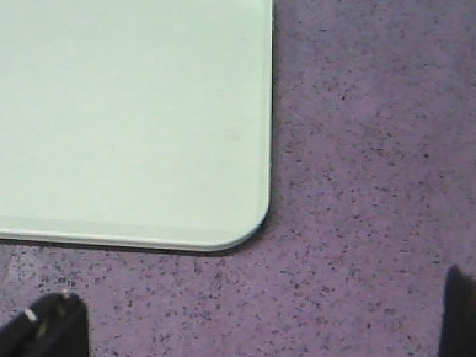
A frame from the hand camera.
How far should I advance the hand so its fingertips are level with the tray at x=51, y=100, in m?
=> About 0.282 m.
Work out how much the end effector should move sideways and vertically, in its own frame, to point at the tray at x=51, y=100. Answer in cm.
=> 13.2 cm to the left; 2.6 cm down.
